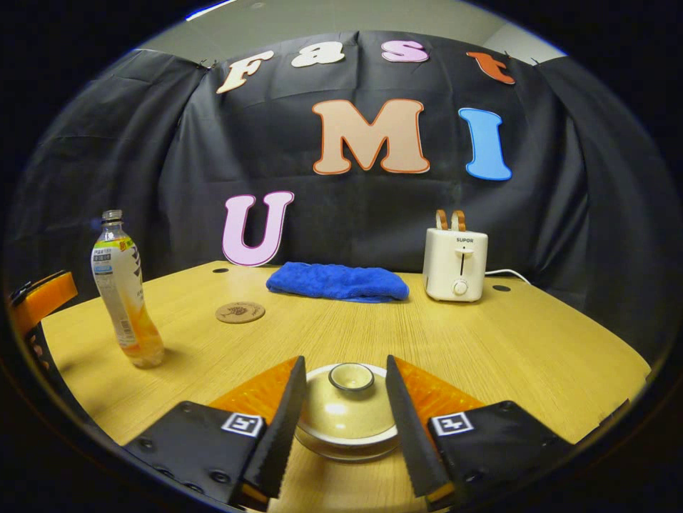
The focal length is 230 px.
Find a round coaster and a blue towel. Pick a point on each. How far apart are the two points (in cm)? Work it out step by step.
Round coaster: at (240, 312), depth: about 39.5 cm
Blue towel: at (337, 282), depth: about 54.1 cm
Offset in the image plane: about 19.2 cm
Depth offset = 54.1 - 39.5 = 14.6 cm
Distance = sqrt(offset in the image plane^2 + depth offset^2) = sqrt(19.2^2 + 14.6^2) = 24.1 cm
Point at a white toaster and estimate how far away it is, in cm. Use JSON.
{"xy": [457, 260], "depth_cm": 45.1}
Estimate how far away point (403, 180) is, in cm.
66.8
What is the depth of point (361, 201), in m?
0.712
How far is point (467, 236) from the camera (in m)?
0.436
